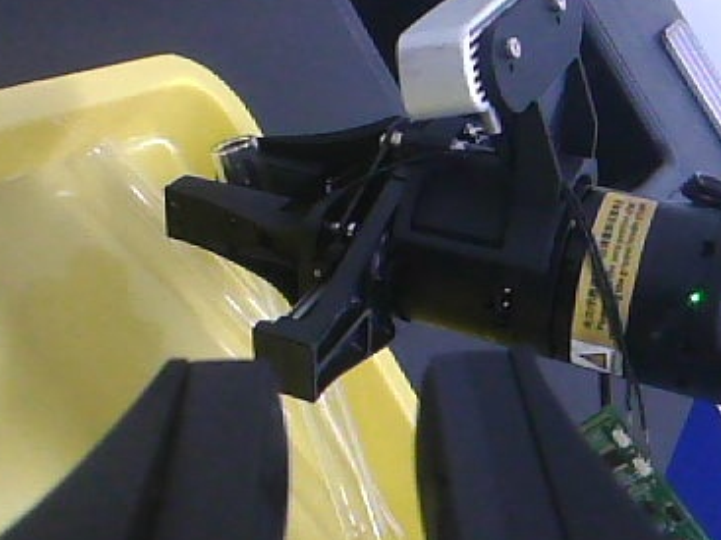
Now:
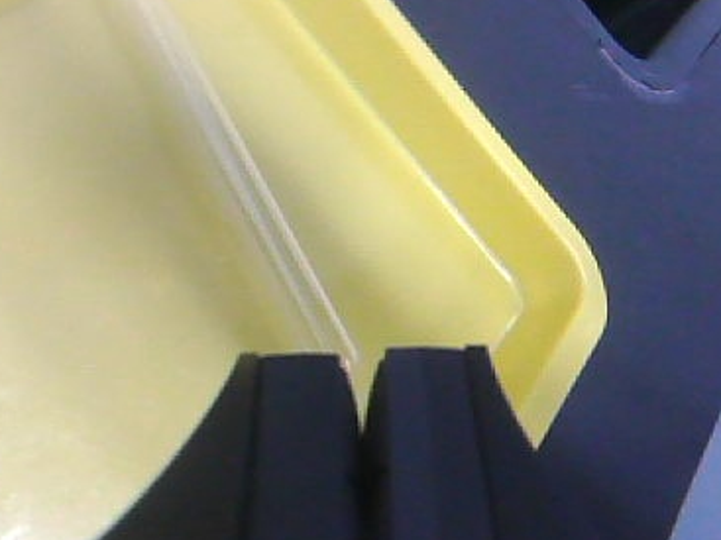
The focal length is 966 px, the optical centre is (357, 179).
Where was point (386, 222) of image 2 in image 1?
hidden
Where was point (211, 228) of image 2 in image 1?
hidden
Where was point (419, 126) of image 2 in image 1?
hidden
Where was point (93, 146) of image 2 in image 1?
[7, 354]
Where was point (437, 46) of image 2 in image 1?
hidden
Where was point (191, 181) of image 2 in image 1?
[99, 399]
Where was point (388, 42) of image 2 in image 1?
hidden
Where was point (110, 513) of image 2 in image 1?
out of view
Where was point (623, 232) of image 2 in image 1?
hidden
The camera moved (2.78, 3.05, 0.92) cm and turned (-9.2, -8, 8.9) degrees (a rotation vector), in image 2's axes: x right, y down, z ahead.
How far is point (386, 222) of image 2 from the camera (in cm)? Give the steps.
Same point in image 1: hidden, so can't triangulate
Depth: about 40.8 cm
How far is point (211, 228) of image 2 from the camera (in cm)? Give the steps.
Same point in image 1: hidden, so can't triangulate
Depth: about 35.4 cm
